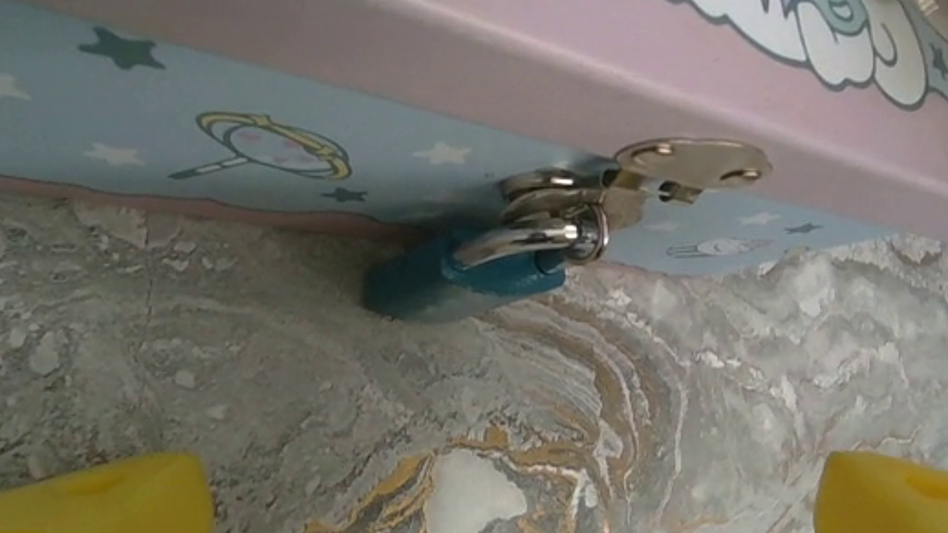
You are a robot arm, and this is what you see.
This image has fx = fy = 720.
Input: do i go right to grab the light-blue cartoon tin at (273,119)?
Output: No
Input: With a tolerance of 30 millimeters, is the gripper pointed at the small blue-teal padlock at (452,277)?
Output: Yes
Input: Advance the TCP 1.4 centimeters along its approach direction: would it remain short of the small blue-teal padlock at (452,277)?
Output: Yes
